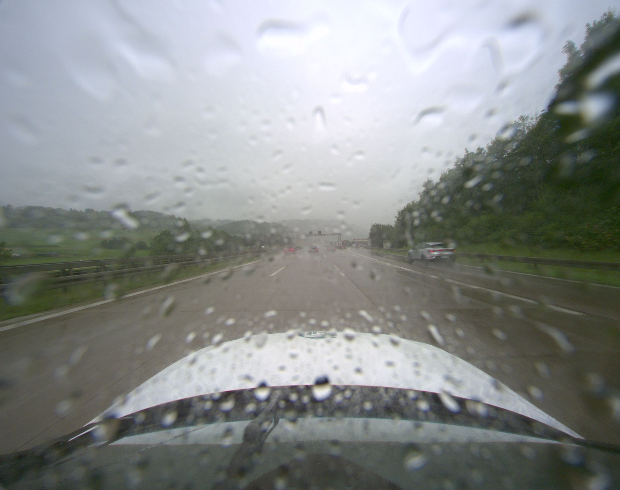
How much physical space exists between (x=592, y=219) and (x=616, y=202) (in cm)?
158

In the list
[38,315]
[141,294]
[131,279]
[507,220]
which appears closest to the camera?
[38,315]

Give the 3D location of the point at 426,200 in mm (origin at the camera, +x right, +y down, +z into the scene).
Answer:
(20081, -7572, 41395)

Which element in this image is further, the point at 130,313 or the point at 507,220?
the point at 507,220

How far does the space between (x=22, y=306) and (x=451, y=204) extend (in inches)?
1778

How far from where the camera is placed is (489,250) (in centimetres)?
2041

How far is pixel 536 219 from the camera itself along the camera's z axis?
55.3 ft

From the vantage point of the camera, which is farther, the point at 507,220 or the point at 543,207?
the point at 507,220

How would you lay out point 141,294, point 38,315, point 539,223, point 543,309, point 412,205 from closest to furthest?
point 543,309, point 38,315, point 141,294, point 539,223, point 412,205

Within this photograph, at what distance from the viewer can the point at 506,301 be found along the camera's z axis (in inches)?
239

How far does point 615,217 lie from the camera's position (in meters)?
12.4

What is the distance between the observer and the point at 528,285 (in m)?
7.94

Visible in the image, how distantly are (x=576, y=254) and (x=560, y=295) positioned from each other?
36.6ft

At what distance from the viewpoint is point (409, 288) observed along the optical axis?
7966mm

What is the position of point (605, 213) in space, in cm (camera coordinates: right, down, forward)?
(1675, -172, 1335)

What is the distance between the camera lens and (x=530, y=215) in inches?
690

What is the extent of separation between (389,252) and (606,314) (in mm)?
35124

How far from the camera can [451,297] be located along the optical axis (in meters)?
6.64

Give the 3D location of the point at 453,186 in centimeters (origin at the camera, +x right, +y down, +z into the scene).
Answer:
(2306, -929, 3847)

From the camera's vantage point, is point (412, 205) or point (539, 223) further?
point (412, 205)

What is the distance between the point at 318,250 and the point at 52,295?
32595mm

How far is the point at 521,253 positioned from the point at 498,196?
60.4 ft

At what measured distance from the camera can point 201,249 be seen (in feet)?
254
